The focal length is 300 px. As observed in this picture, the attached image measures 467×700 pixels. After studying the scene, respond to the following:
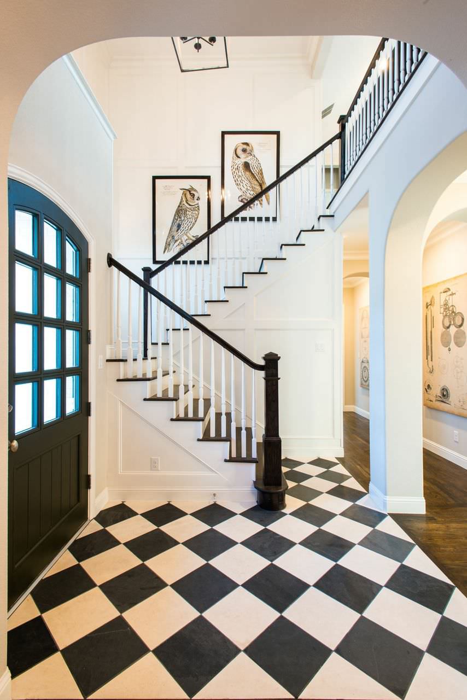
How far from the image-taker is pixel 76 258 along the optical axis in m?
2.17

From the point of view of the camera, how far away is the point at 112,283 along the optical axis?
8.93ft

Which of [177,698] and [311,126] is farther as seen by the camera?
[311,126]

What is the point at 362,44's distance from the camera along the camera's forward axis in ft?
13.4

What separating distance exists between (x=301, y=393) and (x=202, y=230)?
105 inches

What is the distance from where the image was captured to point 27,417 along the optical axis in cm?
162

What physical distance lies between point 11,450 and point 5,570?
52cm

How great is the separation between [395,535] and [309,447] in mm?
1594

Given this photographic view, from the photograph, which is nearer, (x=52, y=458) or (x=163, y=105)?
(x=52, y=458)

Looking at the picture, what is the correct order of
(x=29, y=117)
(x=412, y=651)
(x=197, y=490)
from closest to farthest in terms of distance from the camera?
1. (x=412, y=651)
2. (x=29, y=117)
3. (x=197, y=490)

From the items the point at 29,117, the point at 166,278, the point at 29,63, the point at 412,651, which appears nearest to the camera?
the point at 29,63

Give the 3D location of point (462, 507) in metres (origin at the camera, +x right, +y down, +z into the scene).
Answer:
(1.88, 1.29, 2.47)

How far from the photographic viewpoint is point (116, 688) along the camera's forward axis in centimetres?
112

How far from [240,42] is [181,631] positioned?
6127 millimetres

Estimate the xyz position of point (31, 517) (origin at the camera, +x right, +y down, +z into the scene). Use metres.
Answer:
(-1.08, 0.90, 1.62)

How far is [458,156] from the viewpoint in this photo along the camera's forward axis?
5.95ft

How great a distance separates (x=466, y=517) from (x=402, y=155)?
2747 mm

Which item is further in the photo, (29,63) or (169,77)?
(169,77)

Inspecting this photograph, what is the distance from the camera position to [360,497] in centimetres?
262

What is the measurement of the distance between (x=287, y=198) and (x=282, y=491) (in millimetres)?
3629

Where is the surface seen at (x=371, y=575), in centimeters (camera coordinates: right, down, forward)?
(78, 128, 171)

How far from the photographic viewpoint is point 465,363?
335cm

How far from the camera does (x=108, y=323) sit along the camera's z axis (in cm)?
262
